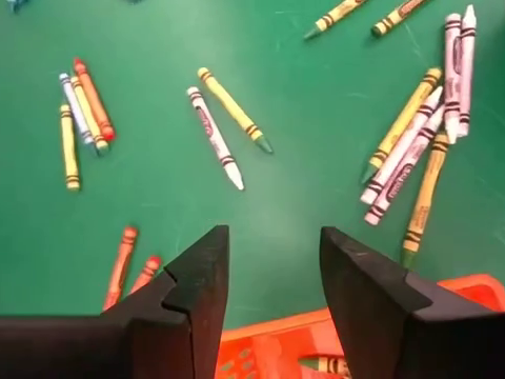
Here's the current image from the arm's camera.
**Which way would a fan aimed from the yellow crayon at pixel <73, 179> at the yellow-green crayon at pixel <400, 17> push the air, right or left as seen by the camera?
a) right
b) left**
a

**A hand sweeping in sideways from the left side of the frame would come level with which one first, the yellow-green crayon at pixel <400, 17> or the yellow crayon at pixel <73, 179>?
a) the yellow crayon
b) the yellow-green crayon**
a

